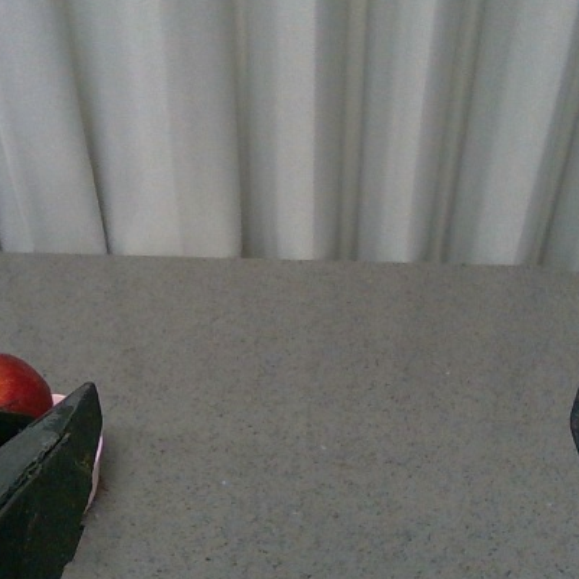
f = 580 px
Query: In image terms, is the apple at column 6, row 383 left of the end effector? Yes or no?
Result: Yes.
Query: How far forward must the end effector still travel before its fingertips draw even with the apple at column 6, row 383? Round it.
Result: 20 centimetres more.
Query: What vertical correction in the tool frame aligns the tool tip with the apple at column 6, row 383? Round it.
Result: Move the gripper 17 centimetres down.
